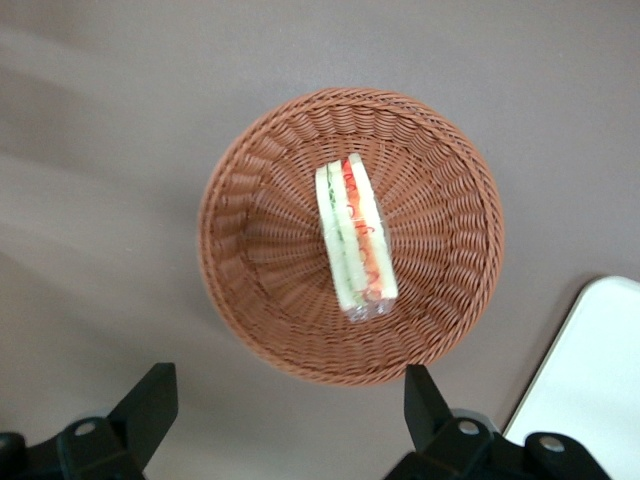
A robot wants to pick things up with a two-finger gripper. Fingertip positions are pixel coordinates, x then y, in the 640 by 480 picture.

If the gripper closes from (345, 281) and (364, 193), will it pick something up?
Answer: No

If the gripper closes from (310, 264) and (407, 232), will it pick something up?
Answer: Yes

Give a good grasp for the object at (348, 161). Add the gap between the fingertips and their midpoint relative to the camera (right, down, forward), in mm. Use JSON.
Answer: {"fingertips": [[318, 260], [398, 236]], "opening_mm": 70, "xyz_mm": [30, 3, 331]}

